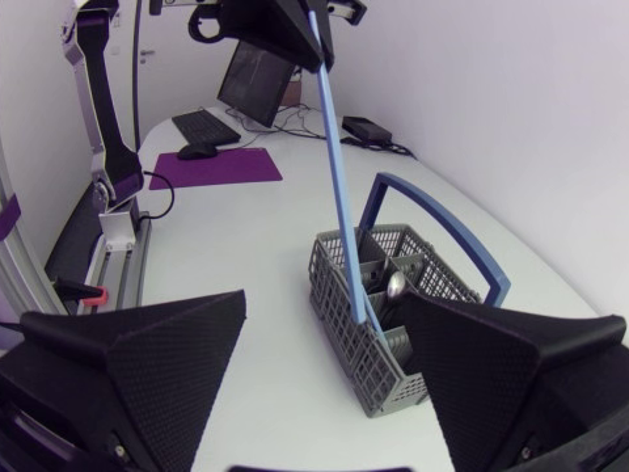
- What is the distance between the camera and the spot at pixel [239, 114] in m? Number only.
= 1.31
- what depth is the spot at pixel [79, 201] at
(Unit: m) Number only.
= 1.80
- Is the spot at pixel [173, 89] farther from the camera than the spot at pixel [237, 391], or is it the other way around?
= spot at pixel [173, 89]
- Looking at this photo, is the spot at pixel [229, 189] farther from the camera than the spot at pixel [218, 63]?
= No.
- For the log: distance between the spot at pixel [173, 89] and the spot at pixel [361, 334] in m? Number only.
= 2.81
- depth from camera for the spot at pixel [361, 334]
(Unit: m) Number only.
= 0.29
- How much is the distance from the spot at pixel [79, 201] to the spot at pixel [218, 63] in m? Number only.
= 1.67
